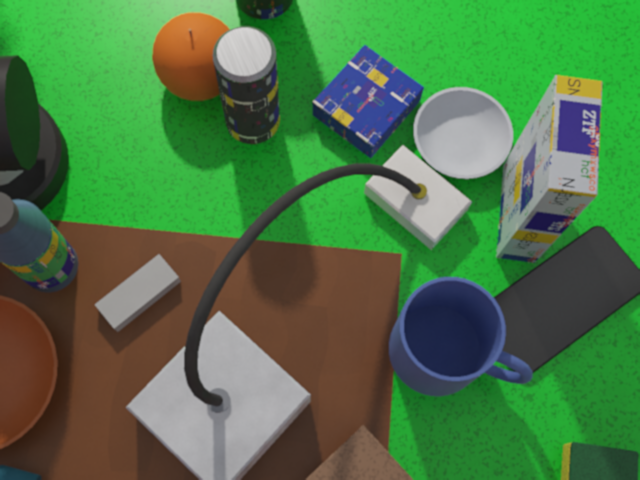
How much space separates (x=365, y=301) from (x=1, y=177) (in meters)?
0.346

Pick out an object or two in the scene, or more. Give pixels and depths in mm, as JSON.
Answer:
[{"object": "box", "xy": [551, 169], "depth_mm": 638}, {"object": "mug", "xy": [451, 339], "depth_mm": 777}]

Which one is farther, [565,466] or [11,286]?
[11,286]

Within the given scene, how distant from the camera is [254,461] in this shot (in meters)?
0.728

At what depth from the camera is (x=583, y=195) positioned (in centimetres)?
63.6

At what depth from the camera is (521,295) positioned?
0.787 metres

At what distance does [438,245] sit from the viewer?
80.9cm

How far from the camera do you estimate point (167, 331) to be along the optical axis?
77.9 centimetres

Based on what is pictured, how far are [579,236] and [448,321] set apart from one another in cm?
15.1

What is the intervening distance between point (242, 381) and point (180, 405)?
0.054 meters

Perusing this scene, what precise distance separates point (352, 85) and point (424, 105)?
72mm

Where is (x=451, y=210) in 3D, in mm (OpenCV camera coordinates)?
(121, -27, 791)

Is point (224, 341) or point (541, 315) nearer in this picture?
point (224, 341)

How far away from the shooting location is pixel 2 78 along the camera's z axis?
2.232 feet

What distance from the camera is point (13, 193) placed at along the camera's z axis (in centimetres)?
77.9

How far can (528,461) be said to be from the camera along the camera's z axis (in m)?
0.751

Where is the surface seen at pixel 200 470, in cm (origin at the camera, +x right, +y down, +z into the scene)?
(-9.7, 18.7, 69.5)

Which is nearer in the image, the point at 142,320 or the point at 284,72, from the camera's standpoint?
the point at 142,320
